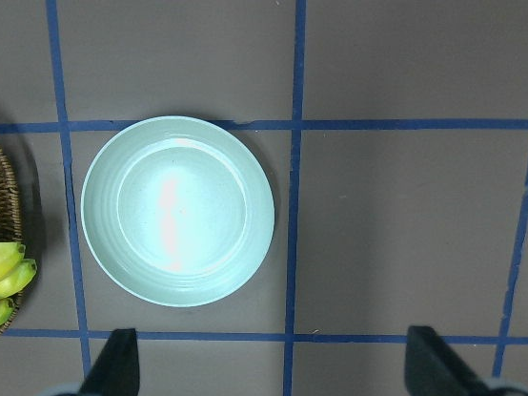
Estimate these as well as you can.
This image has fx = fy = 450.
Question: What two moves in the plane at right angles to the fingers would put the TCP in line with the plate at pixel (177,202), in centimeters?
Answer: left by 8.3, then up by 0.0

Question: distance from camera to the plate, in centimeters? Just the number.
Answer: 46.7

